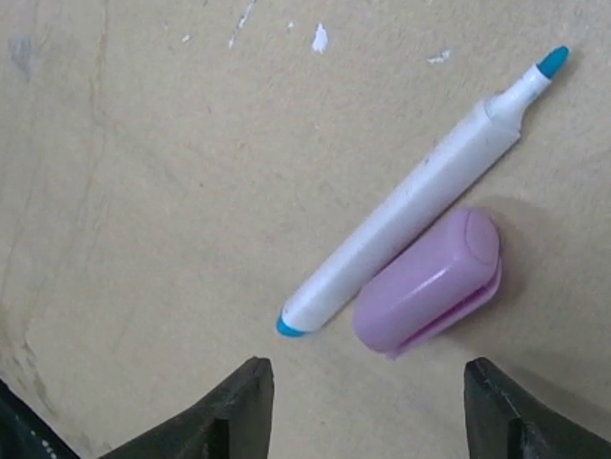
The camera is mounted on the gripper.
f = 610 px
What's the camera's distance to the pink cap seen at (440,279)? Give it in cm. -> The pink cap seen at (440,279) sits about 14.2 cm away.
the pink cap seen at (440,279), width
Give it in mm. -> Maybe 21 mm.
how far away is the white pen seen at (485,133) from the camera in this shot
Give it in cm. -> Maybe 14.1 cm.
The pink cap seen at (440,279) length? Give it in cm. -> 4.3 cm end to end.
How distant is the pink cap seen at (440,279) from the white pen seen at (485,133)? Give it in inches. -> Approximately 1.4 in.
